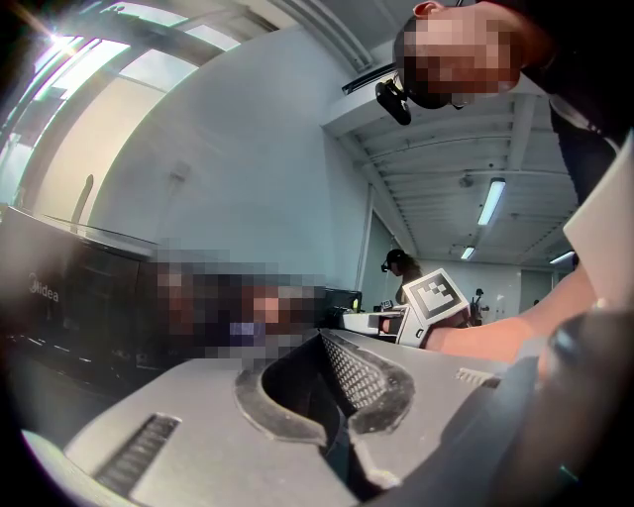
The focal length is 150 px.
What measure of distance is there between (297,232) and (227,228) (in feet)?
1.778

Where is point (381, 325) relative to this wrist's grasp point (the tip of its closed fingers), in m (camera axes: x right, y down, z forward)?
(0.081, 0.044, 0.079)

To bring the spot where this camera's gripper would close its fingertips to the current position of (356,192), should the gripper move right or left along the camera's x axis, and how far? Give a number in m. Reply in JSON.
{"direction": "right", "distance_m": 0.500}

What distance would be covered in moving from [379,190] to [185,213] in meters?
2.555

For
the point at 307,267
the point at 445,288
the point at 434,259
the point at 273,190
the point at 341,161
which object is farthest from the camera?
the point at 434,259

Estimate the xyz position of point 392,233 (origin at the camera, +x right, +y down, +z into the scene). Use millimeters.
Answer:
(1965, -591, 3664)

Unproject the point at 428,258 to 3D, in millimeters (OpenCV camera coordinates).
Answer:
(4186, 128, 4914)

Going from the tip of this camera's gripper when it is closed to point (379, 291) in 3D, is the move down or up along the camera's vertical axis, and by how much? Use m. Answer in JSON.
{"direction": "down", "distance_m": 0.775}

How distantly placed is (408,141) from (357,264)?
177.7 cm

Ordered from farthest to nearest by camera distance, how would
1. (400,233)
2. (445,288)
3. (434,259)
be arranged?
(434,259)
(400,233)
(445,288)

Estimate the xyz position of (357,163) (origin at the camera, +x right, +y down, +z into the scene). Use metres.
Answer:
(0.540, -1.273, 1.841)

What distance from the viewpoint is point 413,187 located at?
223.7 cm

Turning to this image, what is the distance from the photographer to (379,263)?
3092 mm

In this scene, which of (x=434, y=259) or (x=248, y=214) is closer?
(x=248, y=214)

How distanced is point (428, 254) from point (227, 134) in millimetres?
6628

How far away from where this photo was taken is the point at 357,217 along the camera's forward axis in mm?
1905

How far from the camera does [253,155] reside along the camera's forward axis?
0.860 metres

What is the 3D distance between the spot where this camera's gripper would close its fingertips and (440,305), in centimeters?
14.2

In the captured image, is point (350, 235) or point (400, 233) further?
point (400, 233)

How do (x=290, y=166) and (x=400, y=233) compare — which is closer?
(x=290, y=166)

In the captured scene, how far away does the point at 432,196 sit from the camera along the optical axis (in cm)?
227.2

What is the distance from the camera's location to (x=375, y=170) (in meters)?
2.100

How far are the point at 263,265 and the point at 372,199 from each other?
2.009m

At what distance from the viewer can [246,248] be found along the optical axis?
88.7cm

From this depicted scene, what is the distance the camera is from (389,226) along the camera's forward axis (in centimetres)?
335.3

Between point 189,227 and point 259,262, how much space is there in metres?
0.468

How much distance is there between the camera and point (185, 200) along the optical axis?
2.001ft
